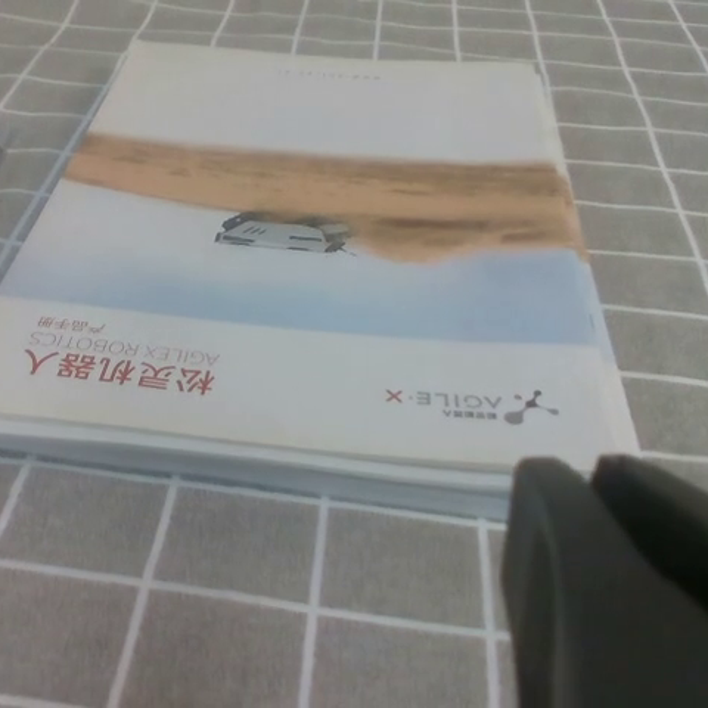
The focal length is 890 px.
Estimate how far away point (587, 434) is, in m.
0.274
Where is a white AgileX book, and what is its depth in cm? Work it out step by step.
Location: (297, 252)
Edge pixels: (34, 227), (598, 304)
Size in pixels = √((598 - 34)² + (304 - 227)²) = 569 px
Actual size ≈ 21.5 cm
Distance = focal length · actual size / size in pixels = 890 · 21.5 / 569 = 33.6 cm
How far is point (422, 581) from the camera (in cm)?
25.5
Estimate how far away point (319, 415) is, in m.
0.281
